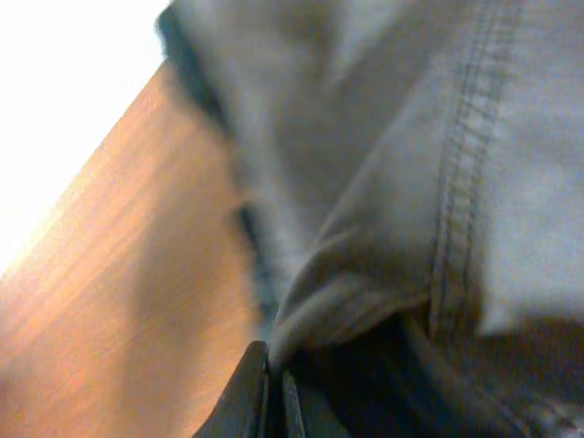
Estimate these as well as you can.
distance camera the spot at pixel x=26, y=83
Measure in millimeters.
Depth: 377 mm.
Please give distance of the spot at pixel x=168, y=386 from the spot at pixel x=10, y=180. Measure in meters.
It's about 0.336 m.
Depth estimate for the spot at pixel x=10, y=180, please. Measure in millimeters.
Maybe 489 mm.
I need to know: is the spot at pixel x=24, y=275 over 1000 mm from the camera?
No
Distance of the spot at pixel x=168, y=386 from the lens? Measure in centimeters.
That's 39.8 cm.
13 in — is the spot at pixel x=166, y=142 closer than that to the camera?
No
